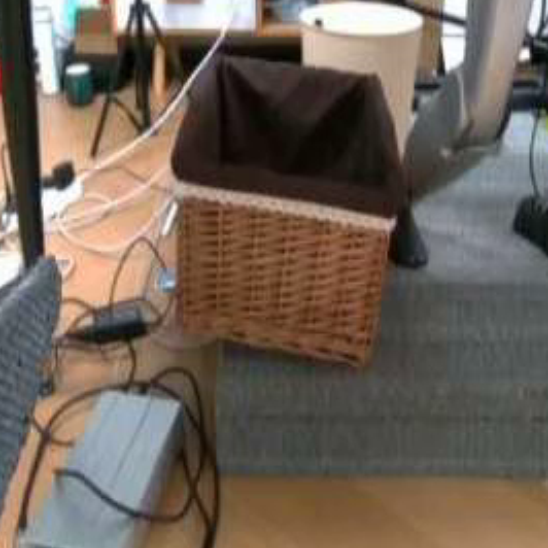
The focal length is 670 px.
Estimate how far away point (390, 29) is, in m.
1.29
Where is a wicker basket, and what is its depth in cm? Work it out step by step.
Pixel: (275, 272)
Endpoints: (178, 258), (379, 291)
Apparent size = sqrt((379 - 178)**2 + (291 - 258)**2) = 204 px
Actual size ~ 28.6 cm
Distance from the camera = focal length * actual size / apparent size = 670 * 28.6 / 204 = 93.9 cm
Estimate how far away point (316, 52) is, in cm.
131.5
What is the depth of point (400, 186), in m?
0.91
